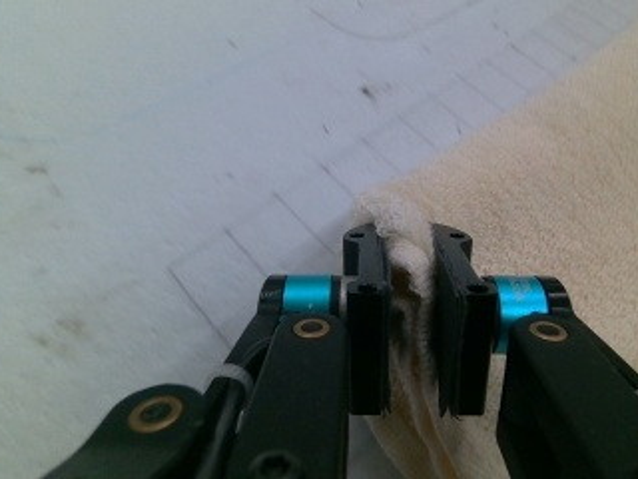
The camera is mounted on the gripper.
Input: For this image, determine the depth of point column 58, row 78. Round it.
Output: around 16 centimeters
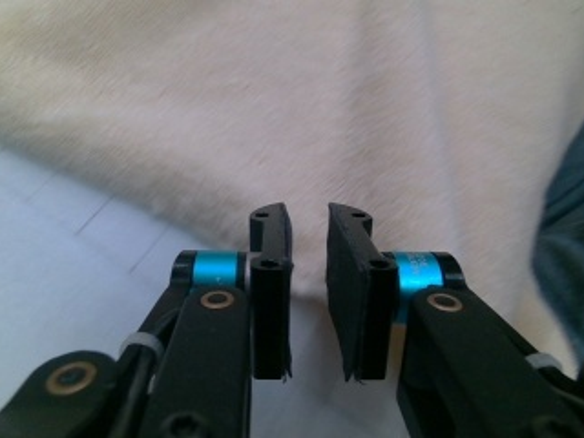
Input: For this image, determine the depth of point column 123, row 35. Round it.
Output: around 17 centimeters
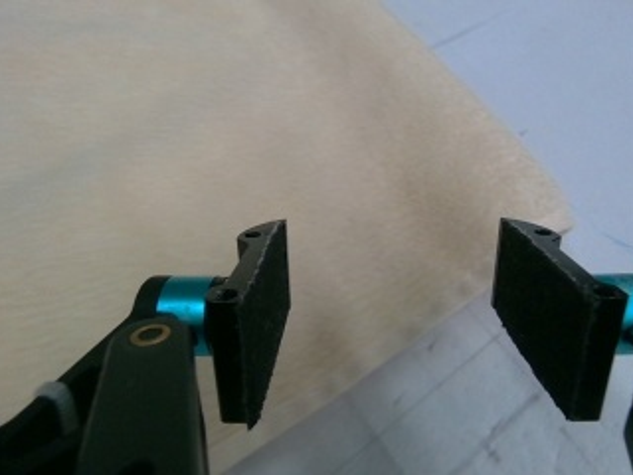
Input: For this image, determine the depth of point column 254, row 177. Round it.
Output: around 16 centimeters
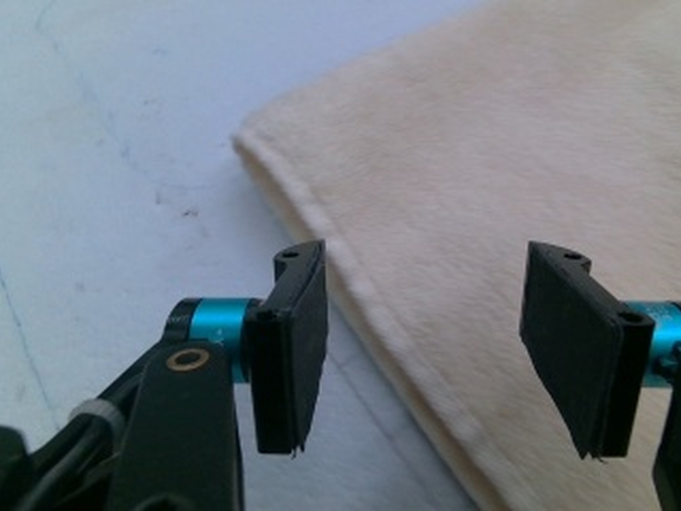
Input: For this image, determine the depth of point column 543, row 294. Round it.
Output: around 9 centimeters
